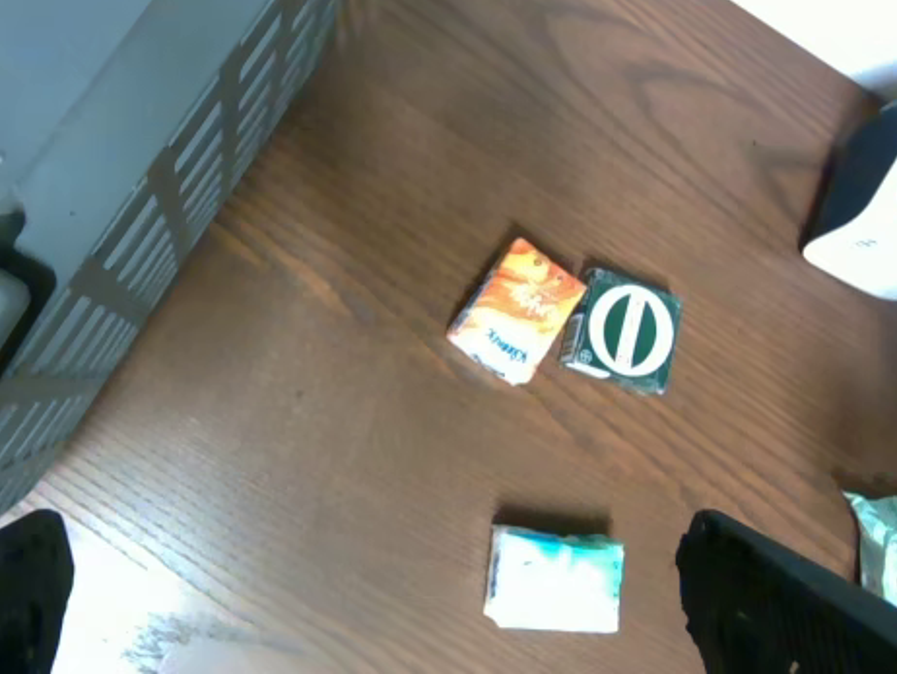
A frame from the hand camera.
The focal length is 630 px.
### Distance from the jaw tips to the orange packet at (517, 311) along the approach axis, in millimeters? A rough figure will do. Just the number.
266

### how much to nudge the hand left or right for the orange packet at (517, 311)
I need it in millimeters. A rough figure will do. Just the number. Count left as positive.
-86

### Looking at this frame, how far are the fingertips from the grey basket at (113, 162), in millimeters? A rough figure will do. Just the number.
133

